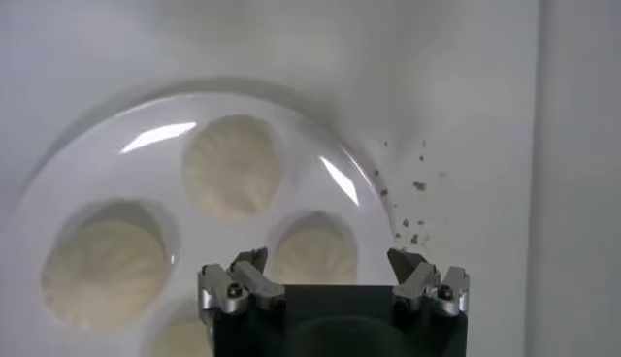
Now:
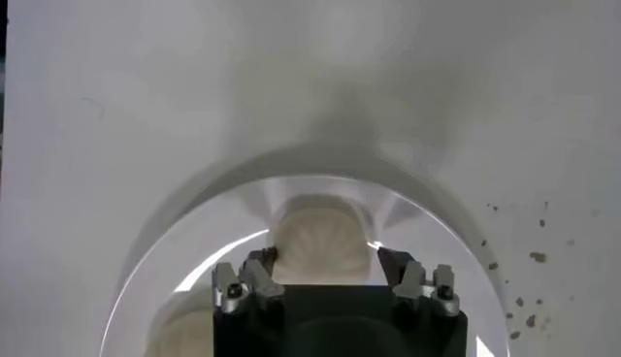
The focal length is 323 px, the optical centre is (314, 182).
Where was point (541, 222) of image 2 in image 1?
[421, 157]
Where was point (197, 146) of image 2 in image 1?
[117, 68]
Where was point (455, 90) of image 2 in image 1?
[353, 44]
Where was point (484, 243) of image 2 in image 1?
[377, 172]
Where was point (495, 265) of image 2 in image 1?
[386, 191]
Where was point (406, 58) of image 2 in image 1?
[313, 13]
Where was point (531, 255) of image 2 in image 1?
[414, 184]
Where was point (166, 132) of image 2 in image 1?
[85, 52]
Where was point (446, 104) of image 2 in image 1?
[346, 54]
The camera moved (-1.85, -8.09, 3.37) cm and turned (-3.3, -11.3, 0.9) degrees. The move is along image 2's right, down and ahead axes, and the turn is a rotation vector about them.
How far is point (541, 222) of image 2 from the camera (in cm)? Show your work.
In image 1: (421, 157)
Lens distortion: small
Corrected for the turn = (421, 157) rotated by (3.3, 11.3, -0.9) degrees = (498, 133)
Disparity in y = 133 - 222 = -89 px
Pixels from centre = 133 - 182 = -49 px
Depth = (focal length * move down - pixels from centre * move ahead) / disparity = (323 * (-8.09) - (-49) * 3.37) / (-89) = (-2613.07 - (-165.13)) / (-89) = -2447.94 / (-89) = 27.5 cm
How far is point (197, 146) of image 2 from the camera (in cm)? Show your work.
In image 1: (117, 68)
Lens distortion: small
Corrected for the turn = (117, 68) rotated by (3.3, 11.3, -0.9) degrees = (191, 61)
Disparity in y = 61 - 146 = -85 px
Pixels from centre = 61 - 182 = -121 px
Depth = (focal length * move down - pixels from centre * move ahead) / disparity = (323 * (-8.09) - (-121) * 3.37) / (-85) = (-2613.07 - (-407.77)) / (-85) = -2205.3 / (-85) = 25.9 cm
